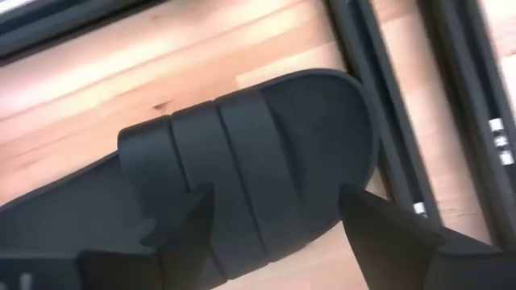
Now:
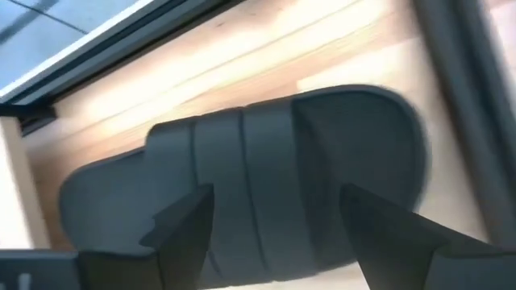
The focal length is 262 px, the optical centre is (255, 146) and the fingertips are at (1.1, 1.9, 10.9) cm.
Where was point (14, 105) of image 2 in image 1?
out of view
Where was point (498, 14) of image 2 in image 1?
[386, 29]
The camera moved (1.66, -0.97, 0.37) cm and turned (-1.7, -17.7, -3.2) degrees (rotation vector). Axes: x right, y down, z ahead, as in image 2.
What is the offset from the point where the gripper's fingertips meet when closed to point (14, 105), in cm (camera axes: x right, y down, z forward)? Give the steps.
Match in image 1: out of view, so can't triangulate
Depth by eye ≈ 21.2 cm
Right of the camera ≈ -19.8 cm
Down from the camera ≈ -3.4 cm
From the fingertips = (right, down, depth) − fingertips = (-19.8, -3.4, 21.2) − (1.1, 1.9, 10.9) = (-20.9, -5.3, 10.3) cm
Is that point where the fingertips would close? no
